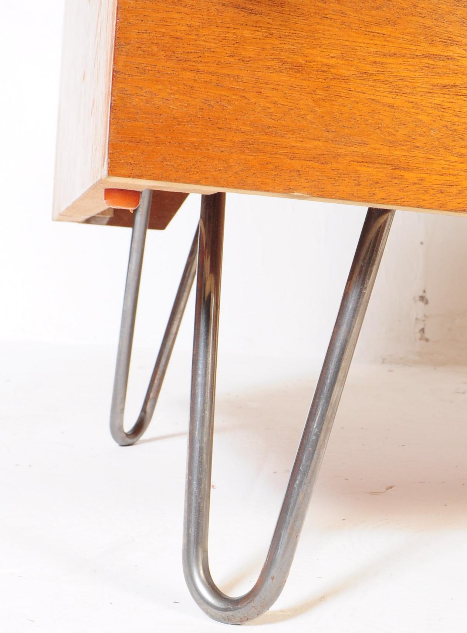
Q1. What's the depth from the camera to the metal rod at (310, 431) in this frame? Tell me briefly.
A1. It's about 48.0 centimeters away.

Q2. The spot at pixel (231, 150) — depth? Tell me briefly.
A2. Estimated at 41.0 centimeters.

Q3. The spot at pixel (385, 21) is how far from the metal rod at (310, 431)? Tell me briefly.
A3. I'd say 18.2 centimeters.

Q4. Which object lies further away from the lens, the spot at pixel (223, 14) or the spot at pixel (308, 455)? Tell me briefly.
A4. The spot at pixel (308, 455), I'd say.

